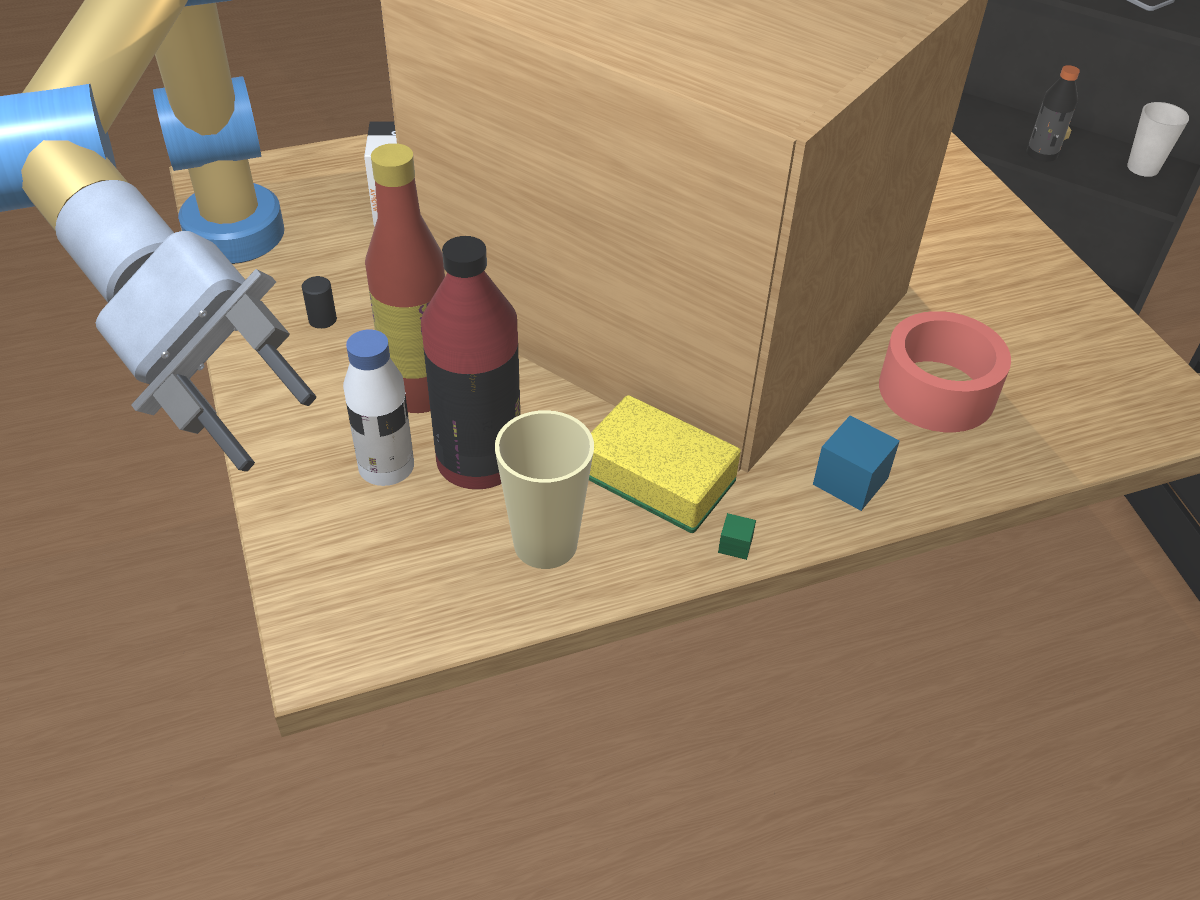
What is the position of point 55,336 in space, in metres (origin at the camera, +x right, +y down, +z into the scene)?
(-1.053, -0.219, 2.274)

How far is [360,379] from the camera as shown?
857mm

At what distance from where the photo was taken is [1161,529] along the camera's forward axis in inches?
77.13

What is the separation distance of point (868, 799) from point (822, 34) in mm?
1165

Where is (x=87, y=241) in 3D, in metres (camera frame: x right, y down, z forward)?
(-0.312, -0.127, 0.716)

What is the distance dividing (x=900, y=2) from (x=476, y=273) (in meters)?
0.373

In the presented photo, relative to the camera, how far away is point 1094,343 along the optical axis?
1072 millimetres

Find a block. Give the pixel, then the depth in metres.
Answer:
(736, 536), 0.876 metres

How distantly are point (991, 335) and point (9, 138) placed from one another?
0.758m

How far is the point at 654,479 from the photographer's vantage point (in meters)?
0.892

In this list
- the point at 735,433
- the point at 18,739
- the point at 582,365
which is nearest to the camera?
the point at 735,433

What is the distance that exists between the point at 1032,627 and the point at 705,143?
4.417ft

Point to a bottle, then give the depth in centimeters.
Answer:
(470,366), 83.5 centimeters

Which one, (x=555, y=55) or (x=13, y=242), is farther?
(x=13, y=242)

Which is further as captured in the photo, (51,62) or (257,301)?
(51,62)

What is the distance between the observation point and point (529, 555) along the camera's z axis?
34.22 inches

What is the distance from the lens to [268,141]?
9.044 feet

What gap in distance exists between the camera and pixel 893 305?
109.4 centimetres

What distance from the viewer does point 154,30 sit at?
2.688 feet
